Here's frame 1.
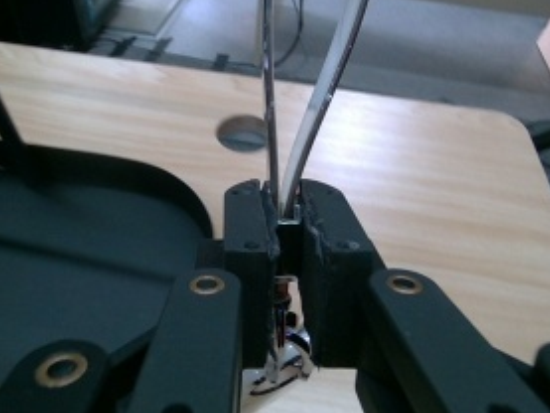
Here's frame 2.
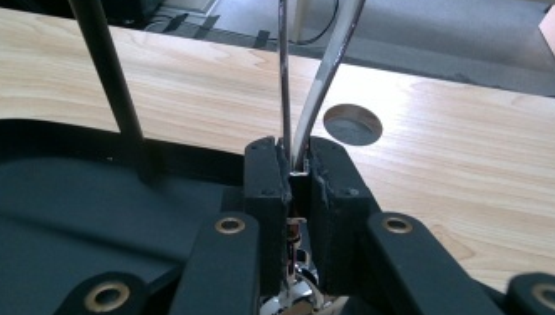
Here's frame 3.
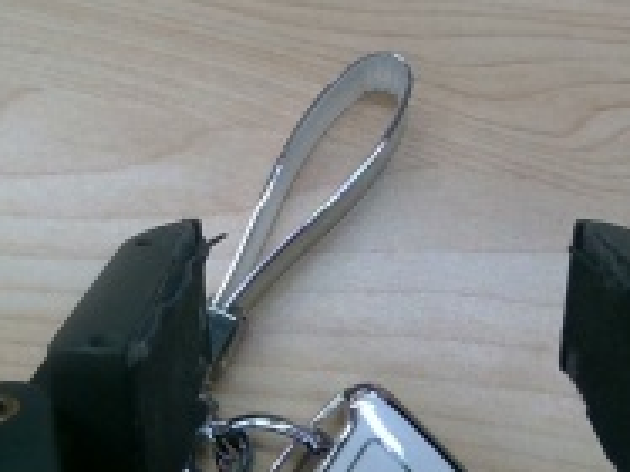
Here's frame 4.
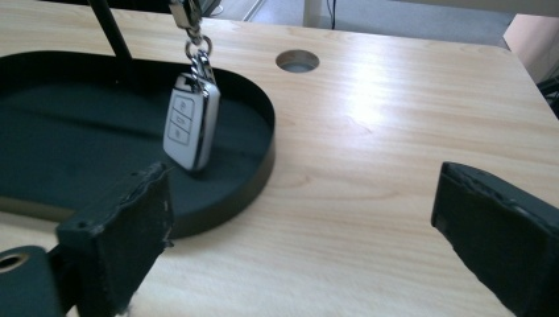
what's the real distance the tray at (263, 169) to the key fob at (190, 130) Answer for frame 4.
Roughly 5.7 cm in a straight line.
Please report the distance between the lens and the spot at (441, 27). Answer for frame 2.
It's roughly 174.4 cm from the lens.
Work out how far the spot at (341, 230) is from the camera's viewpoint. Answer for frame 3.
I'd say 18.3 cm.
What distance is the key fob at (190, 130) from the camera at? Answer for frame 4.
Maybe 19.7 cm.
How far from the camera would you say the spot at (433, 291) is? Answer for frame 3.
Estimated at 17.8 cm.
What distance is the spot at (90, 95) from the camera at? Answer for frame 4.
Estimated at 27.9 cm.
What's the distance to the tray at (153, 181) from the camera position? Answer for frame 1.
It's roughly 29.6 cm from the lens.
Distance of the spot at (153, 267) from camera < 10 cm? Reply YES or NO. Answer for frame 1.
NO
